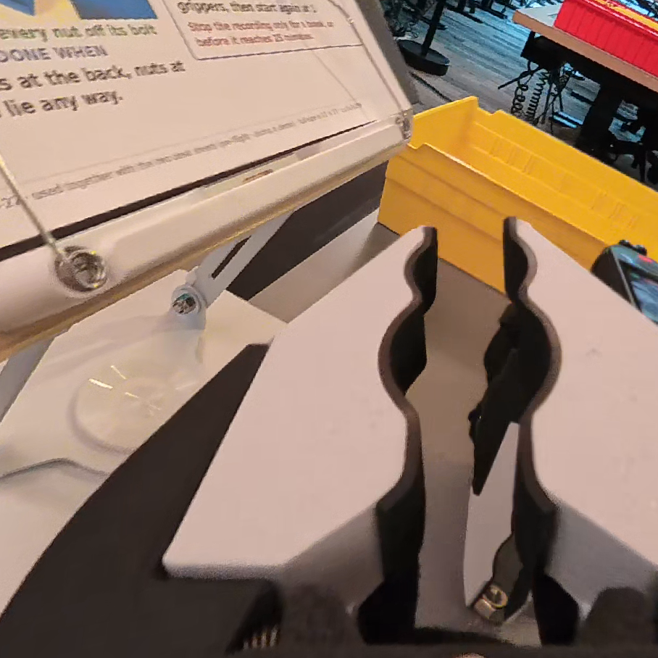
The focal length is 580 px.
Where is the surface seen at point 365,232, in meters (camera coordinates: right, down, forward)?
(0.041, -0.092, 0.556)

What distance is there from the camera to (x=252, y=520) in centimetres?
7.3

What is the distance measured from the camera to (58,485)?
1.028ft

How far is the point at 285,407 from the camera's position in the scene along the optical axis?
87 mm

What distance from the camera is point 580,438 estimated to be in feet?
0.239

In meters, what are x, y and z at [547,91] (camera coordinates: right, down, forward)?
(1.408, -1.530, 3.429)

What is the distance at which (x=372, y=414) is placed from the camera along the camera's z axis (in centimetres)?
8.3

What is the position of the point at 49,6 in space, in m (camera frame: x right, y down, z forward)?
(-0.075, -0.093, 0.186)

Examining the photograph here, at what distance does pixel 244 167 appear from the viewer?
226 mm

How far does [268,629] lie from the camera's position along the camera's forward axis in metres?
0.067

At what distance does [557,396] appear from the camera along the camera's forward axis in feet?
0.261

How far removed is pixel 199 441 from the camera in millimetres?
85
